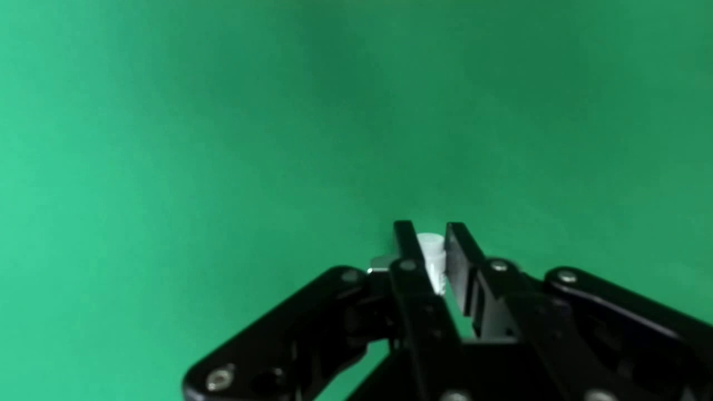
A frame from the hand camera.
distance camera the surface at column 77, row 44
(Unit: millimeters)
202
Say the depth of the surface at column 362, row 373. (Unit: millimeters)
212
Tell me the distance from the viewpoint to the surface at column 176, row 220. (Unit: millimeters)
207
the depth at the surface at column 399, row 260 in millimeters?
132
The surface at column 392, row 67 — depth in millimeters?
207
